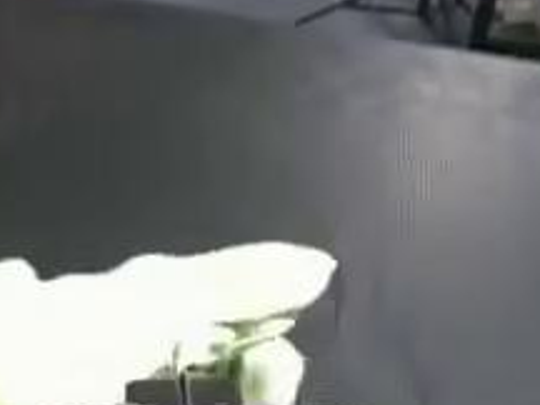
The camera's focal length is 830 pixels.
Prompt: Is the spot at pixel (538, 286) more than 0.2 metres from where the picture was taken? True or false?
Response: True.

